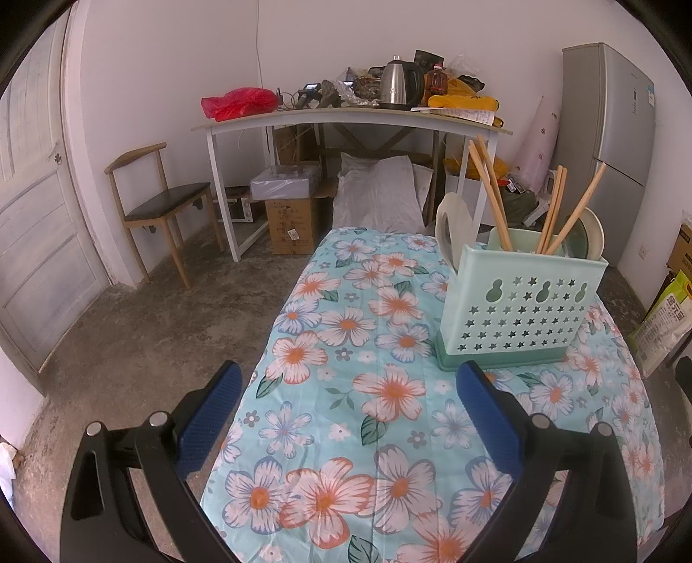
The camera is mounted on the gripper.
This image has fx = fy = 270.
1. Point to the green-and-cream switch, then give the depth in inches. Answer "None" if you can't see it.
None
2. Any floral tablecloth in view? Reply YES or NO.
YES
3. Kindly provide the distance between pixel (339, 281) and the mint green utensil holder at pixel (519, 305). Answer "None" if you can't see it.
9.2 inches
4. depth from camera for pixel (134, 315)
38.5 inches
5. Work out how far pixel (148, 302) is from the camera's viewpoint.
41.4 inches
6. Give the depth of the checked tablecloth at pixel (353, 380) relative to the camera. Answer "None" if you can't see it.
None
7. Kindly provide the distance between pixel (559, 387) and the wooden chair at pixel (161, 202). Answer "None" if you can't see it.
57.2 inches
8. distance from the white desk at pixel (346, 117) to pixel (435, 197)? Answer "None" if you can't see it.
35.0 inches
